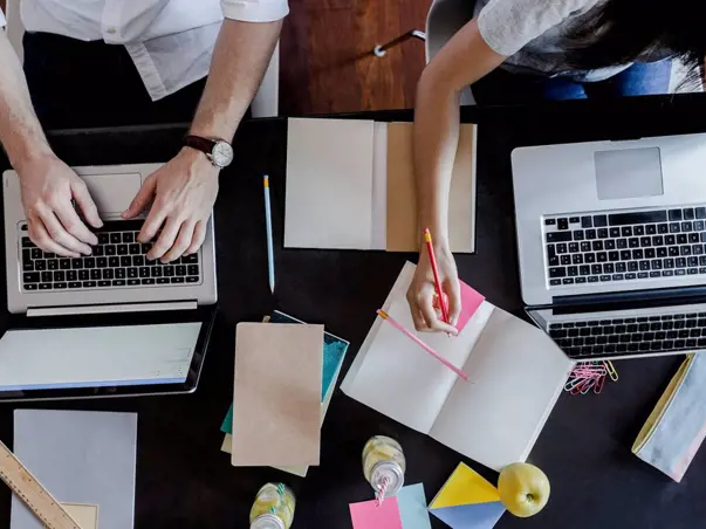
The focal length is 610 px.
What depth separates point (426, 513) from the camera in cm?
93

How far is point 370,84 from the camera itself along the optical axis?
155cm

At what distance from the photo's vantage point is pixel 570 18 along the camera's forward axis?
32.4 inches

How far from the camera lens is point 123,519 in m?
0.94

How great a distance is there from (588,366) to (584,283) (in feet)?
0.43

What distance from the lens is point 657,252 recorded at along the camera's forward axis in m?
0.89

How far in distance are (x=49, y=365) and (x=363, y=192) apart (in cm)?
50

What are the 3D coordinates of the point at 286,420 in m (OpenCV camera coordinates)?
(-0.10, 0.23, 0.90)

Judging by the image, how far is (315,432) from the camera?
0.90 m

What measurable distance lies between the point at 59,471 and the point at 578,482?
31.4 inches

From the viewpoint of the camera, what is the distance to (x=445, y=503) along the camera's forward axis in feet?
3.06

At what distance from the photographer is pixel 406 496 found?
36.9 inches

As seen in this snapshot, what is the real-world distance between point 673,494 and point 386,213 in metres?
0.61

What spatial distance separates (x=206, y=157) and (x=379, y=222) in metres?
0.27

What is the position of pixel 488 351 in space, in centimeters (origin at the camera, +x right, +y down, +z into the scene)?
(21, 13, 92)

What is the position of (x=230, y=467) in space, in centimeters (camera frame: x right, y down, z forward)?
(-19, 31, 94)

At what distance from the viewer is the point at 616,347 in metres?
0.81

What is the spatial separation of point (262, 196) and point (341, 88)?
27.5 inches
